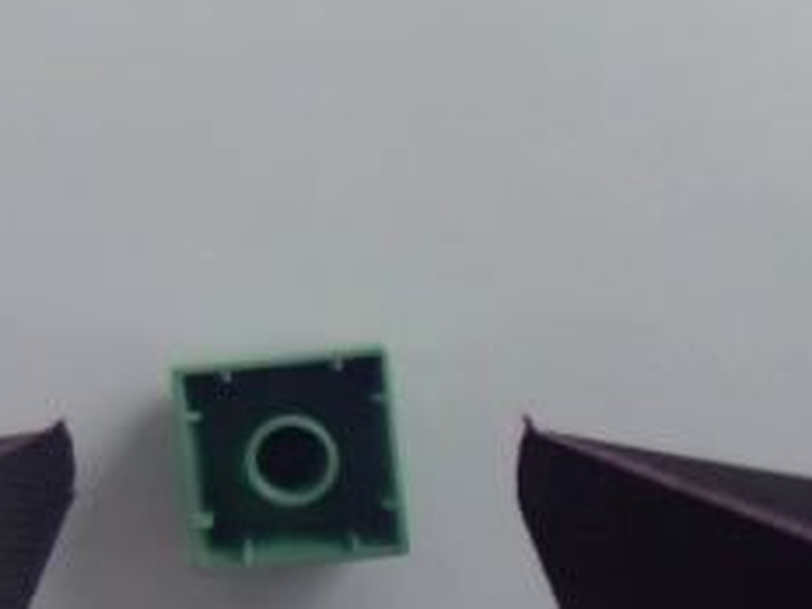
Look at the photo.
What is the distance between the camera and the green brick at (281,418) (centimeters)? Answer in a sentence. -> Seen from the camera, the green brick at (281,418) lies at a depth of 11.4 cm.
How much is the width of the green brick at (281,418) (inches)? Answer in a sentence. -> A grasp on the green brick at (281,418) requires a jaw opening of about 1.2 in.
